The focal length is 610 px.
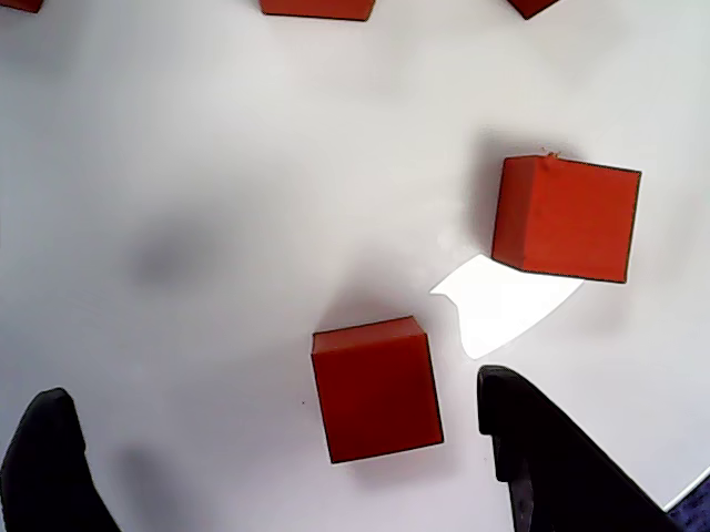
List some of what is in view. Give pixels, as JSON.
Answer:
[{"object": "plate", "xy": [222, 222]}]

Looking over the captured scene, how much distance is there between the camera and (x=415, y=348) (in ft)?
0.37

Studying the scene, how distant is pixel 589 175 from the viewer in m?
0.11

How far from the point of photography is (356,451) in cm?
11.2
